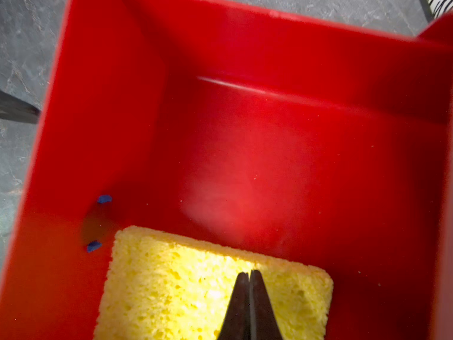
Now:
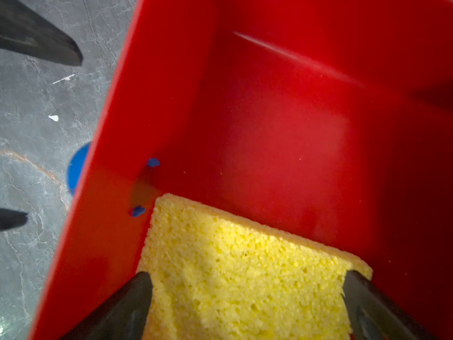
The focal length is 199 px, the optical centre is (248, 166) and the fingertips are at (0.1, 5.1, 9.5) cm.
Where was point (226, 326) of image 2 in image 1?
out of view
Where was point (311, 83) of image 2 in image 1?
[260, 108]
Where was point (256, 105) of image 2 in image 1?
[210, 134]
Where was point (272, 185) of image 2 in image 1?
[230, 206]
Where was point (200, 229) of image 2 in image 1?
[158, 257]
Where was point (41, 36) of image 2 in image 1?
[5, 108]
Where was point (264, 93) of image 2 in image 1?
[217, 122]
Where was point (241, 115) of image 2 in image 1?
[198, 145]
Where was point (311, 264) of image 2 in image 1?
[270, 282]
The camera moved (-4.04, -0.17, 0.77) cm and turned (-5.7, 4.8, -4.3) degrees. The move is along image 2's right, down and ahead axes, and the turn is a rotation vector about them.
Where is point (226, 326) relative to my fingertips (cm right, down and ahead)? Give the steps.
Match in image 1: out of view, so can't triangulate
Estimated depth ≈ 10.9 cm
Right of the camera ≈ -1.2 cm
Down from the camera ≈ 8.1 cm
From the fingertips = (right, down, depth) - fingertips = (-1.2, 8.1, 10.9) - (0.1, 5.1, 9.5) = (-1.3, 3.0, 1.4) cm
Between the fingers? no
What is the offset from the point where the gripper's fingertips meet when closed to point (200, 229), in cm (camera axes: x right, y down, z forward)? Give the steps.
Match in image 1: (158, 257)
Lens distortion: small
With the camera's turn undone = (158, 257) rotated by (5.7, -4.8, 4.3) degrees = (135, 230)
Disparity in x = 135 - 200 = -65 px
Pixels from centre = 135 - 248 = -113 px
Depth = (focal length * move right - pixels from centre * move ahead) / disparity = (199 * (-4.04) - (-113) * 0.77) / (-65) = (-803.96 - (-87.01)) / (-65) = -716.95 / (-65) = 11.0 cm
Right of the camera ≈ -2.6 cm
Down from the camera ≈ 3.2 cm
From the fingertips = (right, down, depth) - fingertips = (-2.6, 3.2, 11.0) - (0.1, 5.1, 9.5) = (-2.7, -1.9, 1.5) cm
Between the fingers? no
